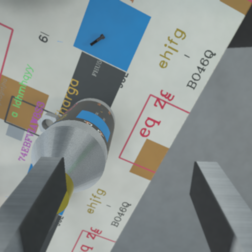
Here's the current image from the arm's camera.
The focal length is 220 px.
Please report the distance between the lens and the bolt at (x=97, y=39). In centimeters, please.
27.1
Please identify which of the nut at (x=43, y=121) and the bottle at (x=78, y=144) is nearest the camera.
bottle
How far off is pixel (x=155, y=228) from whoever took this picture, in centimeters?
133.4
Which is farther out, pixel (x=44, y=77) or pixel (x=158, y=219)?
pixel (x=158, y=219)
